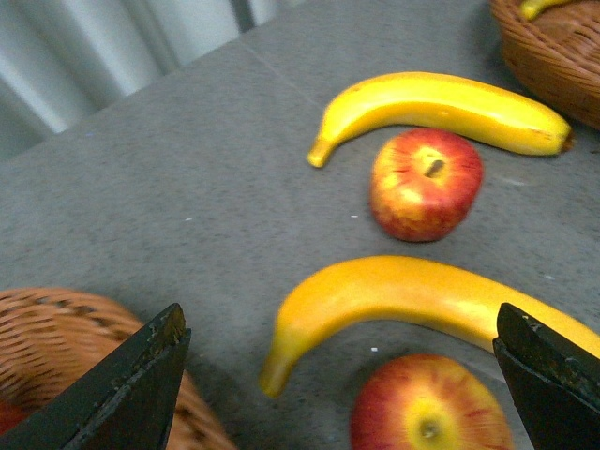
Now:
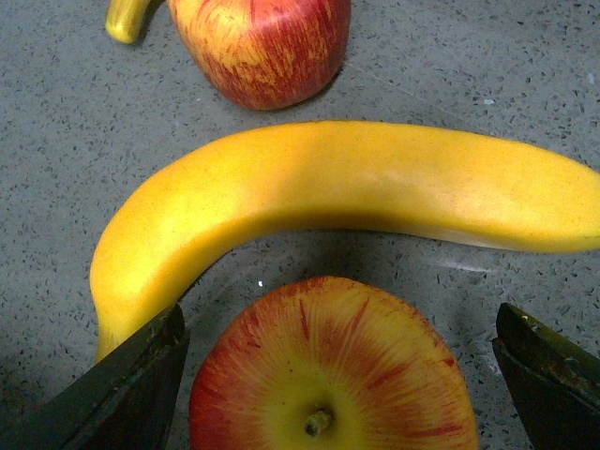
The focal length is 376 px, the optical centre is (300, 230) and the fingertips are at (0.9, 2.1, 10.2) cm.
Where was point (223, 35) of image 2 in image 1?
[404, 202]
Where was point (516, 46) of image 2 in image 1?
[574, 247]
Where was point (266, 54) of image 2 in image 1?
[423, 218]
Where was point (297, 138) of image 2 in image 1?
[431, 270]
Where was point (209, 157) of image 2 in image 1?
[376, 265]
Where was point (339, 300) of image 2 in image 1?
[453, 369]
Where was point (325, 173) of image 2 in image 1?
[443, 296]
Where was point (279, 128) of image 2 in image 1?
[421, 261]
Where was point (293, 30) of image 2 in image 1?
[445, 212]
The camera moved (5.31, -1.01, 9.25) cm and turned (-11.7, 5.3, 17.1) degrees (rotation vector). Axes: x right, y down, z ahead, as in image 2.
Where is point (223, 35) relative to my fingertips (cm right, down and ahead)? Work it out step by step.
Same point in image 1: (404, 202)
Lens distortion: small
Corrected for the turn = (404, 202) rotated by (11.7, -5.3, -17.1) degrees = (347, 99)
Shift in x = 347 - 223 = 124 px
Pixels from centre = 347 - 300 = 47 px
Depth = (focal length * move right - pixels from centre * move ahead) / shift = (376 * 5.31 - 47 * 9.25) / 124 = (1996.56 - 434.75) / 124 = 1561.81 / 124 = 12.6 cm
Right of the camera = (x - centre x) * depth / focal length = (223 - 300) * 12.6 / 376 = -2.6 cm
Down from the camera = (y - centre y) * depth / focal length = (35 - 230) * 12.6 / 376 = -6.5 cm
Offset = (right, down, depth) - fingertips = (-2.6, -6.5, 12.6) - (0.9, 2.1, 10.2) = (-3.5, -8.6, 2.4) cm
Between the fingers? no
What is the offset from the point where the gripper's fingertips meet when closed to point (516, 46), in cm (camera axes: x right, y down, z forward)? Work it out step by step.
Same point in image 1: (574, 247)
Lens distortion: small
Corrected for the turn = (574, 247) rotated by (11.7, -5.3, -17.1) degrees = (514, 97)
Shift in y = 97 - 46 = 51 px
Pixels from centre = 97 - 230 = -133 px
Depth = (focal length * move down - pixels from centre * move ahead) / shift = (376 * (-1.01) - (-133) * 9.25) / 51 = (-379.76 - (-1230.25)) / 51 = 850.49 / 51 = 16.7 cm
Right of the camera ≈ 9.7 cm
Down from the camera ≈ -8.3 cm
Offset = (right, down, depth) - fingertips = (9.7, -8.3, 16.7) - (0.9, 2.1, 10.2) = (8.8, -10.4, 6.5) cm
Between the fingers? no
